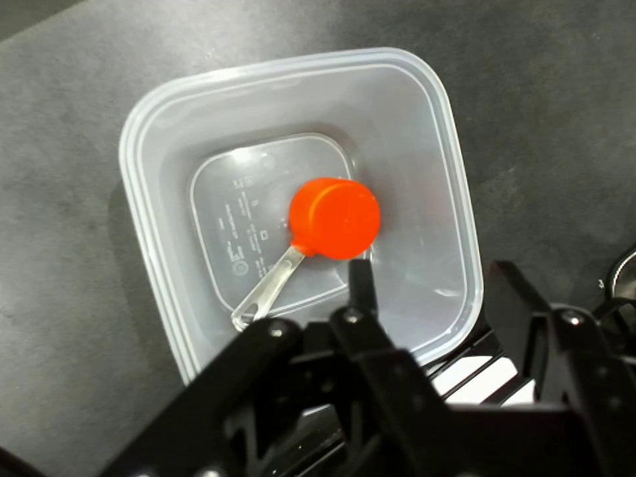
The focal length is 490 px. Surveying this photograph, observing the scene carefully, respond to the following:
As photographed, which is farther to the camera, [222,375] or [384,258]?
[384,258]

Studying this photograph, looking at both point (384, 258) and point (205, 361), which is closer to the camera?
point (205, 361)

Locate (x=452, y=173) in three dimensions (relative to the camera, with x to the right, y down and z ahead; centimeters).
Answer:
(7.5, -3.6, 26.6)

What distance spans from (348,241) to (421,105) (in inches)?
3.63

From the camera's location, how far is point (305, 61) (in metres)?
0.24

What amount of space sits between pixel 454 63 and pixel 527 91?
7.2 centimetres

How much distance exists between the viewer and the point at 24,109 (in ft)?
0.93

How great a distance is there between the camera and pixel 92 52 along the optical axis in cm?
29.1

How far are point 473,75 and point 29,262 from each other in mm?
329

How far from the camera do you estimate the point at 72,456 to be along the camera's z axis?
30.7cm

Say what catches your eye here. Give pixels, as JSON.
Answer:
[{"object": "clear container", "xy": [413, 153]}]

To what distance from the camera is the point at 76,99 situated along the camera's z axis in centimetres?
29.1

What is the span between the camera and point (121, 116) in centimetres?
29.8

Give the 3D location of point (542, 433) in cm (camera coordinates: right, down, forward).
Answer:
(4.0, 3.5, 8.6)

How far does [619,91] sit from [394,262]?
0.28m

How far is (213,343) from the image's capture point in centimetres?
27.2

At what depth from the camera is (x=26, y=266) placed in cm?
29.2

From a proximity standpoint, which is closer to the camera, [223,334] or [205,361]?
[205,361]
